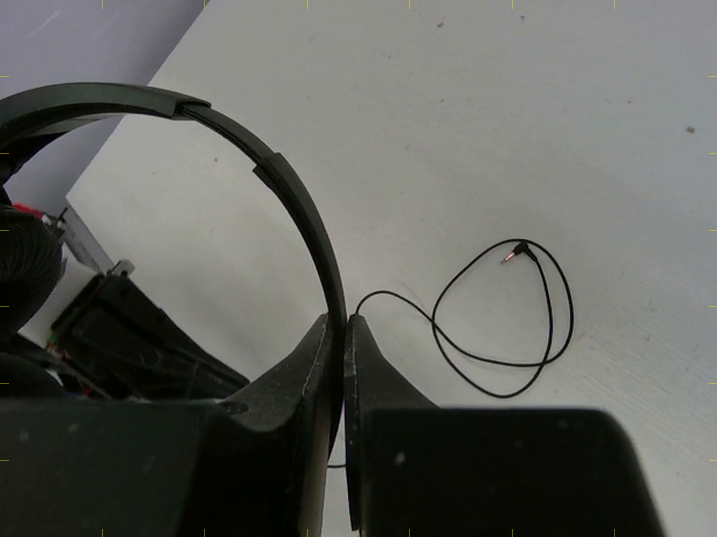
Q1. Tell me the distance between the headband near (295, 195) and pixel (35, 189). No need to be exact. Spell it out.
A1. Eighty-two centimetres.

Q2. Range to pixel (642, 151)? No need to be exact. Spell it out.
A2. Thirty-eight centimetres.

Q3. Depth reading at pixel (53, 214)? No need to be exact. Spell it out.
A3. Seventy-eight centimetres.

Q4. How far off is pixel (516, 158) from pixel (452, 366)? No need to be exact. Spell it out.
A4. Twenty-one centimetres.

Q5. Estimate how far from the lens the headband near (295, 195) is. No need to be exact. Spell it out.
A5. Twelve centimetres.

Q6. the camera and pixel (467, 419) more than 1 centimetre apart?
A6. Yes.

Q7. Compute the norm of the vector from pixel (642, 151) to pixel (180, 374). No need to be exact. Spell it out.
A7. Forty-two centimetres.

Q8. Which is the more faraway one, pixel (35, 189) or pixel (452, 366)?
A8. Pixel (35, 189).

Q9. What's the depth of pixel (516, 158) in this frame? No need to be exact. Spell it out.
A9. Forty-three centimetres.

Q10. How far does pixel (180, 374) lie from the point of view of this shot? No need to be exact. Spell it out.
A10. Thirty-three centimetres.

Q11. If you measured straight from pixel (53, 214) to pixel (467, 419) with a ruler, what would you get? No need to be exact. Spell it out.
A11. Ninety-three centimetres.

